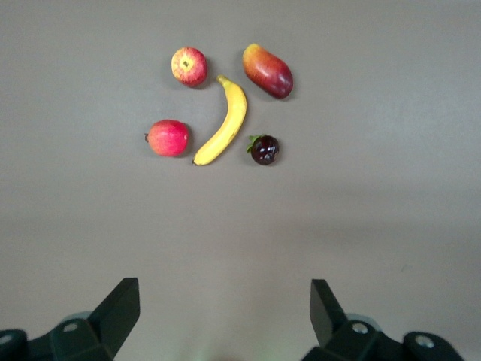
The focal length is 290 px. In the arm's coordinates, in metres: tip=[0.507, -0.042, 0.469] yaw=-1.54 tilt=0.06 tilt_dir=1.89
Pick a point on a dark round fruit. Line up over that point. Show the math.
Dark round fruit: at (264, 150)
Going straight down, the gripper lands at: (250, 189)
Error right in the image ~ 0.033 m
Error up in the image ~ 0.083 m
Image right, in the arm's axes = (cos(yaw), sin(yaw)) = (cos(-1.54), sin(-1.54)) = (0.031, -1.000)
Image up, in the arm's axes = (-sin(yaw), cos(yaw)) = (1.000, 0.031)
Move = error right * image right + error up * image up = 0.033 * (0.031, -1.000) + 0.083 * (1.000, 0.031) = (0.084, -0.030) m
New position = tip + move = (0.507, -0.042) + (0.084, -0.030) = (0.591, -0.072) m
Length of the move = sqrt(0.084**2 + (-0.030)**2) = 0.089 m
Lined up before moving (within 0.02 m)? 0.089 >= 0.02, so no
